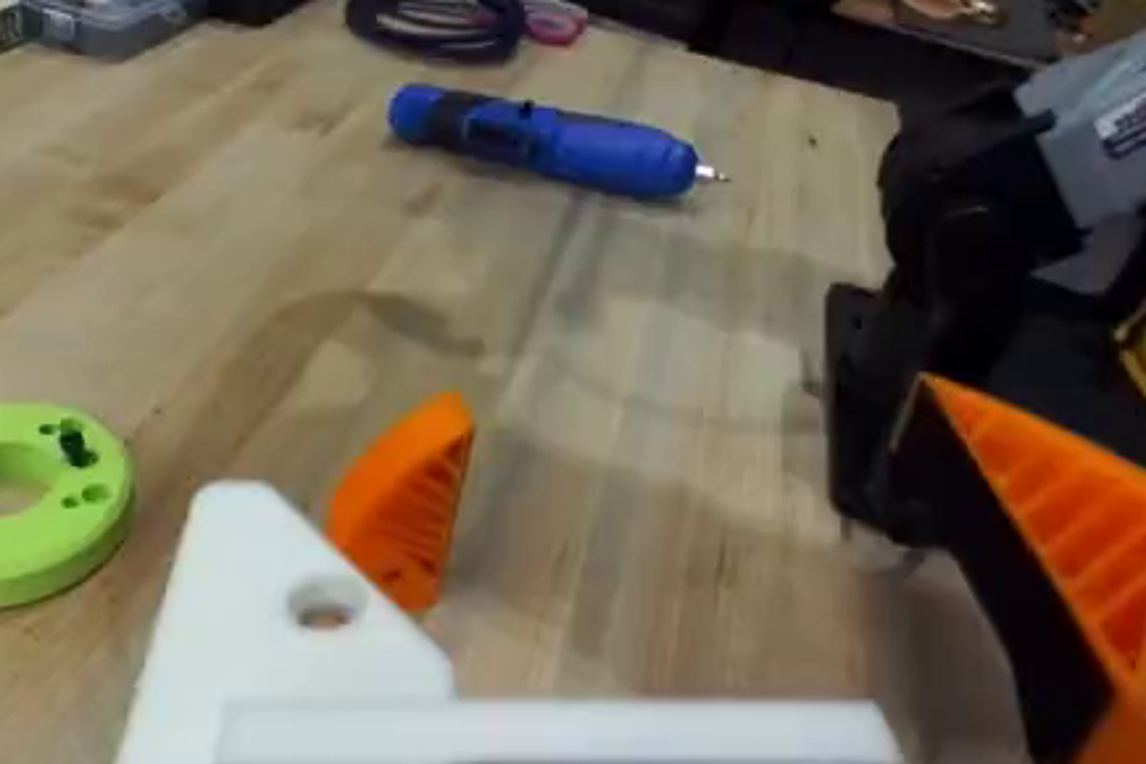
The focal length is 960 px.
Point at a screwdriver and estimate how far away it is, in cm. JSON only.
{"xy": [609, 154], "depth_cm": 61.1}
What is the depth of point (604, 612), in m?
0.358
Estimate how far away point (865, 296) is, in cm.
56.0
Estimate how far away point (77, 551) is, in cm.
32.3
